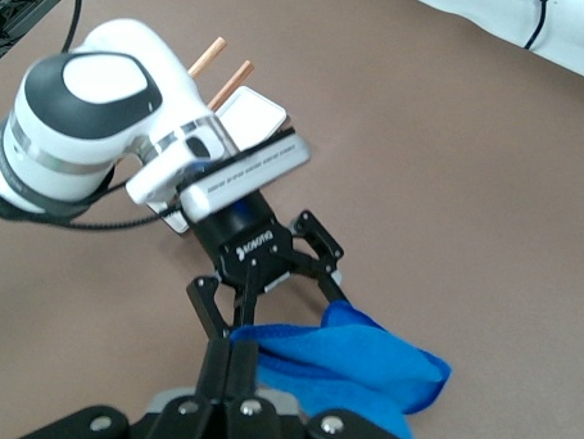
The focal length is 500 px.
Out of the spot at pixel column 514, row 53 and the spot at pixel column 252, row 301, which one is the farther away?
spot at pixel column 514, row 53
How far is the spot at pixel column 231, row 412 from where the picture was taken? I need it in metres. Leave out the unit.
0.118
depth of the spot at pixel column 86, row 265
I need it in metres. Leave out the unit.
0.737
